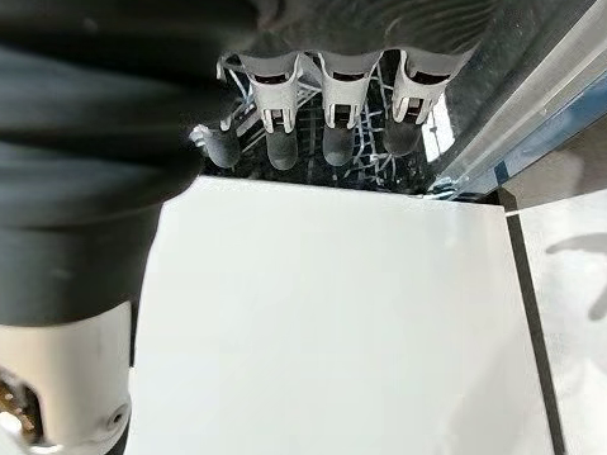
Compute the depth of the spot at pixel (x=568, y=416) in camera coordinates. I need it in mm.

619 millimetres

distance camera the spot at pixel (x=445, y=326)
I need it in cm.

49.1 centimetres

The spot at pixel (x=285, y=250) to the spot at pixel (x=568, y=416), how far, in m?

0.559 metres

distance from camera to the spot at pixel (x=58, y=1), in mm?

43 millimetres

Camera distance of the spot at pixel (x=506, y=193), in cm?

69.0 centimetres

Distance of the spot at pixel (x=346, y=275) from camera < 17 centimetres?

No

